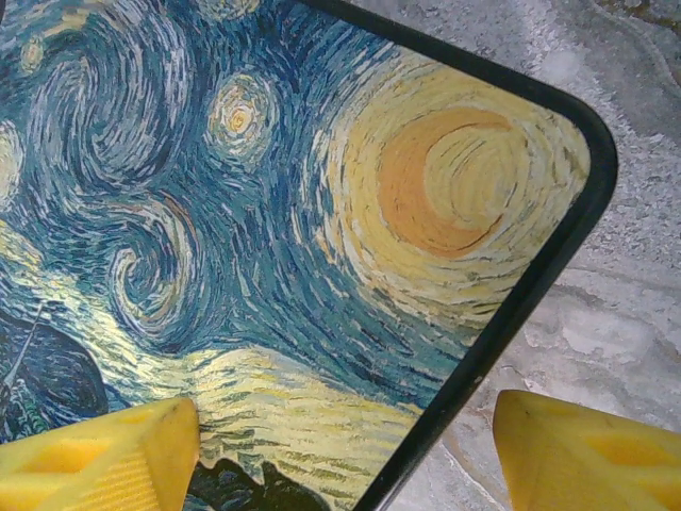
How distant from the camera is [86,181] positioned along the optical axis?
0.124 meters

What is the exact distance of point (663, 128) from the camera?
0.421ft

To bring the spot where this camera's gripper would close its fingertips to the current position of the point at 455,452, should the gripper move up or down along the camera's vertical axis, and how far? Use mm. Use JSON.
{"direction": "down", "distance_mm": 35}

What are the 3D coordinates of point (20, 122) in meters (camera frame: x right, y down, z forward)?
(-0.104, -0.043, 0.133)

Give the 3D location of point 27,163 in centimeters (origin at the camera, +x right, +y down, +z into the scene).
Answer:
(-10.0, -2.9, 13.0)

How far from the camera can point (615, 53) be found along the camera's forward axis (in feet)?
0.447

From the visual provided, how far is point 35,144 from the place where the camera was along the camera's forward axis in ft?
0.429

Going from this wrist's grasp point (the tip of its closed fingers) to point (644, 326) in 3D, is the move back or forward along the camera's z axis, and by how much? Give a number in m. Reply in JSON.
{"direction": "forward", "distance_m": 0.033}

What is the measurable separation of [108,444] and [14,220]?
96mm

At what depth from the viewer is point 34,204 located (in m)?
0.128

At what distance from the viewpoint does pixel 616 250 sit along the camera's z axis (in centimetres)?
13.2

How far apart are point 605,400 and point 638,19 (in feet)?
0.403

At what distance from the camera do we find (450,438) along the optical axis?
15.0cm

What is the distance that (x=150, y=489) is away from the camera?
7.3 centimetres

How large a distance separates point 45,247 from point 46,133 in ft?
0.121

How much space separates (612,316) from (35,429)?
176mm

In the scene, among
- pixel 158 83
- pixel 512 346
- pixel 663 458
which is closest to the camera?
pixel 663 458

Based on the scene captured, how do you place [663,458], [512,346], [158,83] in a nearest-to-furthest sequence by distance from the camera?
[663,458] < [158,83] < [512,346]

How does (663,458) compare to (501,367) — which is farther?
(501,367)

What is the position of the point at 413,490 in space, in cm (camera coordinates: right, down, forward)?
(2.6, 8.8, 15.3)

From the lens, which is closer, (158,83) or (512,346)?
(158,83)

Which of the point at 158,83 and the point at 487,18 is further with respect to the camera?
the point at 487,18

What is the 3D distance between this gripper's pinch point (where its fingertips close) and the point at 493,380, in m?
0.073

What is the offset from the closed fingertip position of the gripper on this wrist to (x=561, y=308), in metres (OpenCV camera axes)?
(0.072, -0.018, 0.044)

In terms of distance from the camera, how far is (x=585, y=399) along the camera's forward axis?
5.21 inches

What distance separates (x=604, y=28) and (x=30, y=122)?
192mm

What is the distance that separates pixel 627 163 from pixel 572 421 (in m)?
0.096
